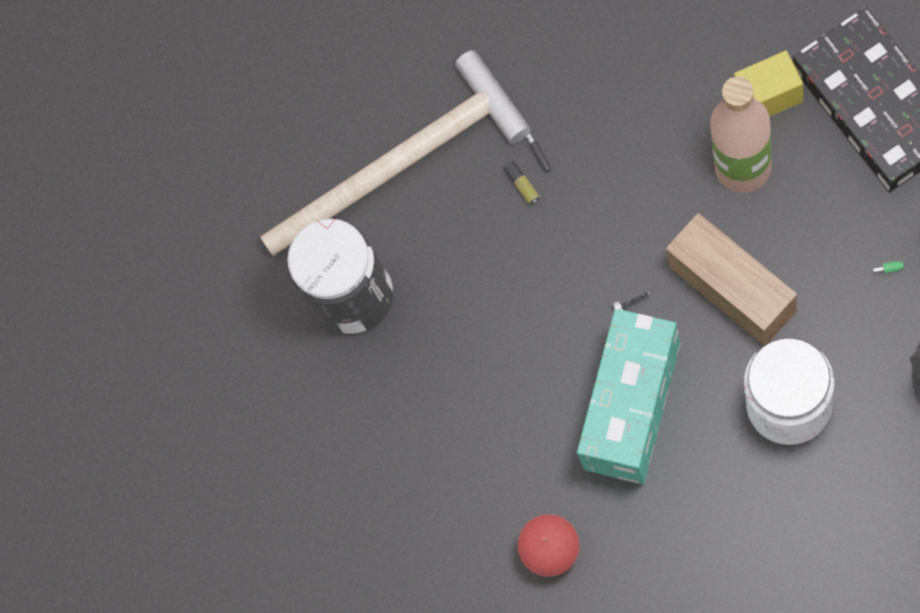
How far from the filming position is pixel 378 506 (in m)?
2.478

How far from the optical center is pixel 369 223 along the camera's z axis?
8.406 ft

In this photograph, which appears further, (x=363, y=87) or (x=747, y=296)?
(x=363, y=87)

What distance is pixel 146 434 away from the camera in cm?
253.4

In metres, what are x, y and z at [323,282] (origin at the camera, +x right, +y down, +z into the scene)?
(-0.138, -0.025, 2.391)

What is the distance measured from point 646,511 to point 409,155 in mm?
464

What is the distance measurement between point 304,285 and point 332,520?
26.3cm

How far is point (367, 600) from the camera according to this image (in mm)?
2454

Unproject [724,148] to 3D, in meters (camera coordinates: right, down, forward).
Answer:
(0.268, -0.160, 2.392)

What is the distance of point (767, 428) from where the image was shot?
238.7 centimetres

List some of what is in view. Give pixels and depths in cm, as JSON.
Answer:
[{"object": "battery", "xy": [521, 182], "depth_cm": 253.5}, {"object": "box", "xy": [867, 94], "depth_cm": 248.1}]

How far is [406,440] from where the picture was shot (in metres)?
2.493

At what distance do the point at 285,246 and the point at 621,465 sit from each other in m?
0.454

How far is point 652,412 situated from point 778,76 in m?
0.392

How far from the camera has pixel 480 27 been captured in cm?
260.4

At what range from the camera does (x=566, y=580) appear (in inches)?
95.68
